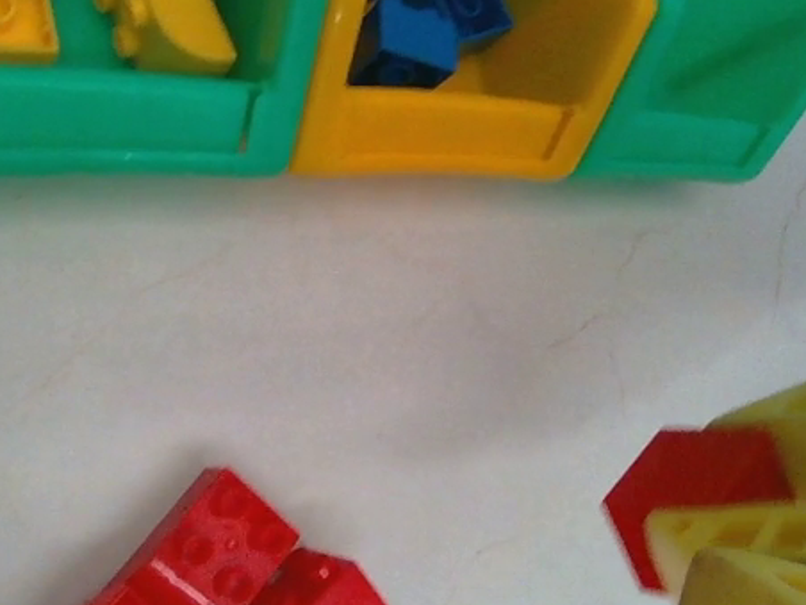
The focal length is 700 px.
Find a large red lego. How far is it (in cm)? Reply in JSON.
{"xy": [687, 466], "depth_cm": 19.0}
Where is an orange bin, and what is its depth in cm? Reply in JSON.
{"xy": [521, 109], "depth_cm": 24.1}
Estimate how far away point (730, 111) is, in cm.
32.2
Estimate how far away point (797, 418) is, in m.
0.18
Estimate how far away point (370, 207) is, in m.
0.26
